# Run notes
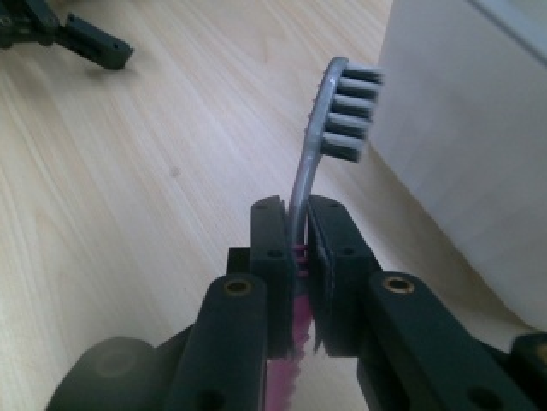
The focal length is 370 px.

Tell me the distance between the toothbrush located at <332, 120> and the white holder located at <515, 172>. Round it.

7 cm

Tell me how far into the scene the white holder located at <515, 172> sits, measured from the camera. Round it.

12 cm

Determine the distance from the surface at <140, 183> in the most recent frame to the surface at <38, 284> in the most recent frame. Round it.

8 cm

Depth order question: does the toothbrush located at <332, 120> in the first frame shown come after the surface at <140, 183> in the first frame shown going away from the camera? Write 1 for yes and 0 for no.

0

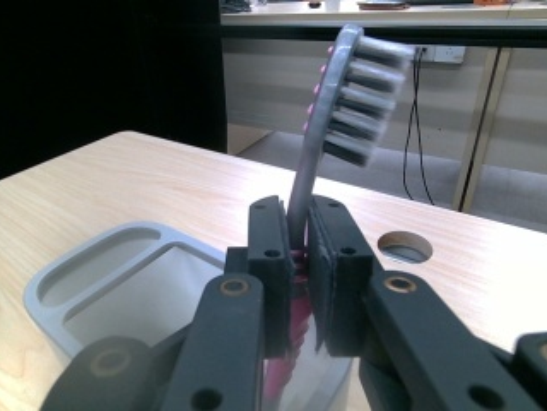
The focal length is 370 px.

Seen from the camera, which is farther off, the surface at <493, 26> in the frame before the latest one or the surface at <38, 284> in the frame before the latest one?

the surface at <38, 284> in the frame before the latest one

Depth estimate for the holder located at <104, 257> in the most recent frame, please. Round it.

20 cm

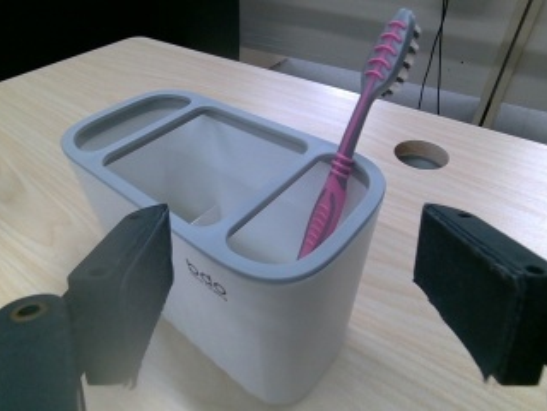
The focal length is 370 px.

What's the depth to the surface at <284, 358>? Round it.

15 cm

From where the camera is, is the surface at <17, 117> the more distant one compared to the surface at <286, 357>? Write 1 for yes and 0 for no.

1

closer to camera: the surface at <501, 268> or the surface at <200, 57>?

the surface at <501, 268>

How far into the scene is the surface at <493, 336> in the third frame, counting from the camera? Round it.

7 cm

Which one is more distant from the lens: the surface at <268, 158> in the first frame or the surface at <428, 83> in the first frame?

the surface at <268, 158> in the first frame

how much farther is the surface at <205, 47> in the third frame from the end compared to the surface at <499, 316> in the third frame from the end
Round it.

7 cm

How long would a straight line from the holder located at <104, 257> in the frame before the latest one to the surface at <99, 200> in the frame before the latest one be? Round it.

30 cm

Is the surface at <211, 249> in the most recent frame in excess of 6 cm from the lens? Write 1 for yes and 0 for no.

1

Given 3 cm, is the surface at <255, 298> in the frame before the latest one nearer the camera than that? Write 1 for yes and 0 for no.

0

